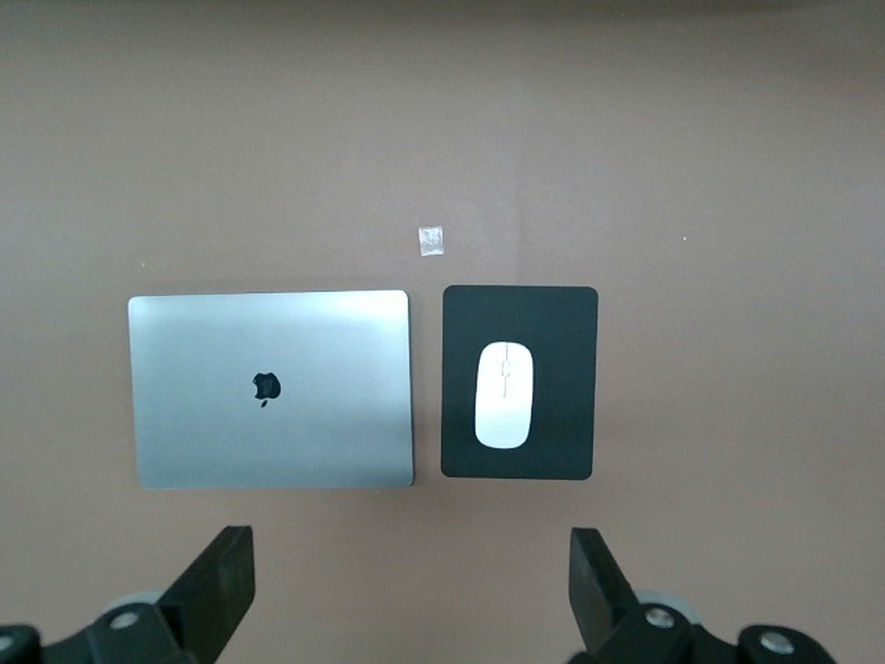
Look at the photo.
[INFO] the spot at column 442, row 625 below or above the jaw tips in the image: below
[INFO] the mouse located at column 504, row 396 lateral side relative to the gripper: right
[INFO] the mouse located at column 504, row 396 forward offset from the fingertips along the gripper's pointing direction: 410 mm
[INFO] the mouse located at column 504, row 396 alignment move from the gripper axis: right: 71 mm, down: 36 mm
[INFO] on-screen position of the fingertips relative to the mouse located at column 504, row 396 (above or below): below
